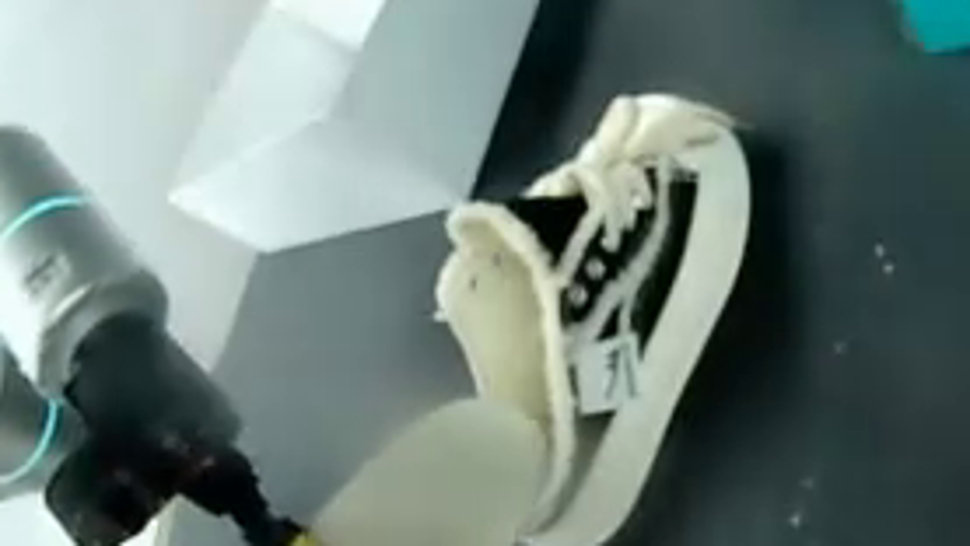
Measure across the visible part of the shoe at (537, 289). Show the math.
Real size: about 13.7 cm
Endpoints: (452, 251), (695, 360)
Size in pixels = sqrt((695 - 452)^2 + (360 - 251)^2) = 266 px
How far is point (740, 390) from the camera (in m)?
0.356
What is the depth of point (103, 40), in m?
1.420
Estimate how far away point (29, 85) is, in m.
1.299
